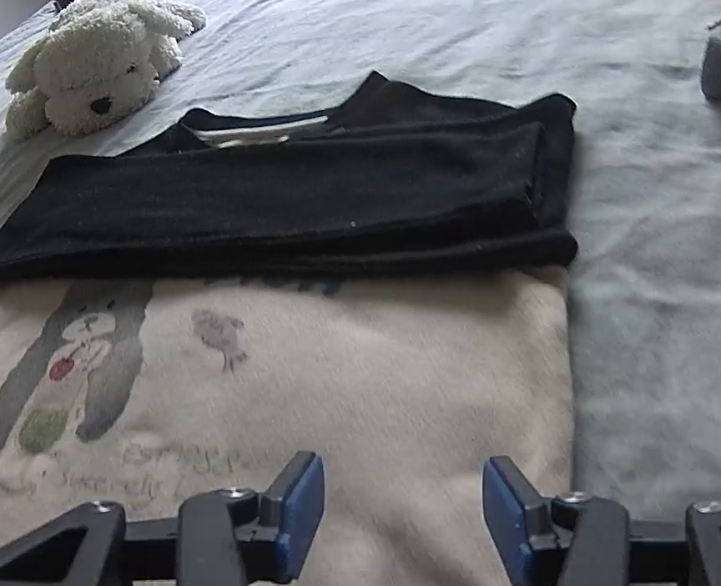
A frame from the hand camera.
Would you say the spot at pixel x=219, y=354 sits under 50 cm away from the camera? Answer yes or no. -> yes
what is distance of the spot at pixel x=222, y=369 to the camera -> The camera is 25.5 cm from the spot at pixel x=222, y=369.
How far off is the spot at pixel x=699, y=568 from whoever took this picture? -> 6.6 cm, roughly.
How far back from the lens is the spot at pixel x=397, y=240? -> The spot at pixel x=397, y=240 sits about 28.2 cm away.
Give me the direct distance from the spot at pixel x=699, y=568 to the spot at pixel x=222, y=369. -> ~21.5 cm
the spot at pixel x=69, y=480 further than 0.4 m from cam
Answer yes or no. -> no
